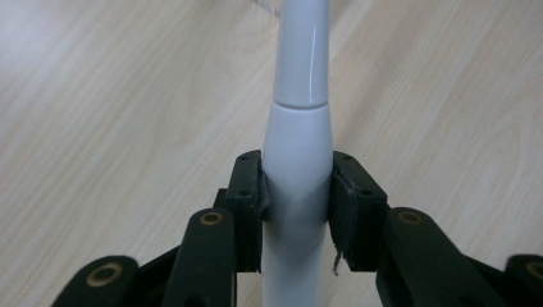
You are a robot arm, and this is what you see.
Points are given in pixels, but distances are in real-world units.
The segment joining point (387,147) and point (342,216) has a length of 120 millimetres.
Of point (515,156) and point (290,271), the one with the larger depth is point (515,156).
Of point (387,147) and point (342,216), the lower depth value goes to point (342,216).
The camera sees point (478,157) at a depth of 185 millimetres.
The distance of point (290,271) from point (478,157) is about 160 millimetres.
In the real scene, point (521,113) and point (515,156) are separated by 32 millimetres, point to point.
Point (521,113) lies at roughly 191 millimetres from the camera.
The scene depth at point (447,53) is 200 millimetres.
